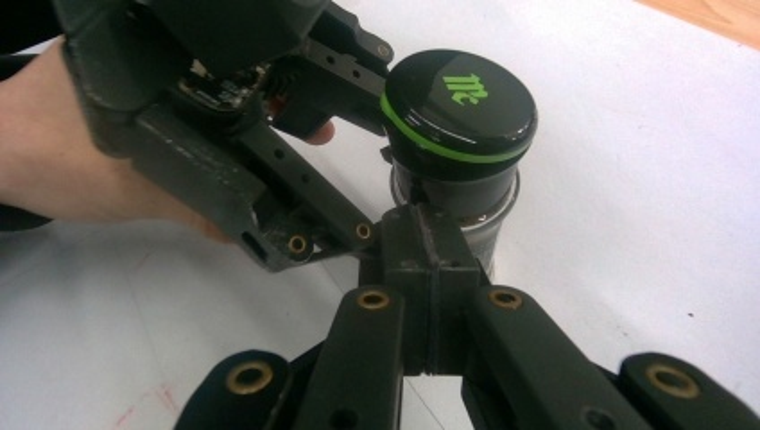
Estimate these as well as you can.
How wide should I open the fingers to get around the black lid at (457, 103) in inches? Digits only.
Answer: 1.5
